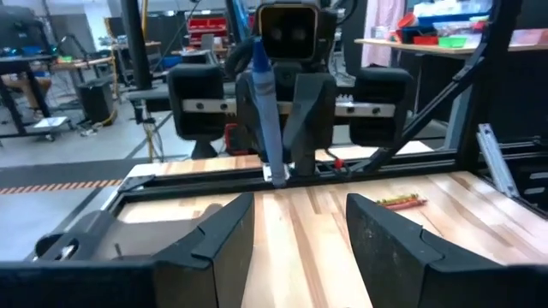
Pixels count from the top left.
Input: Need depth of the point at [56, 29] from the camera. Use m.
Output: 4.124
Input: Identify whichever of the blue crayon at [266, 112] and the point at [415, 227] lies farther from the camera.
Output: blue crayon at [266, 112]
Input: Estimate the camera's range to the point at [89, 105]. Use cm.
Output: 361.9
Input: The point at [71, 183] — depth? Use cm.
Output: 236.5
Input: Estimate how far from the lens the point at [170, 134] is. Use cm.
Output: 333.6
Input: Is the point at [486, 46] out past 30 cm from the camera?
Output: yes
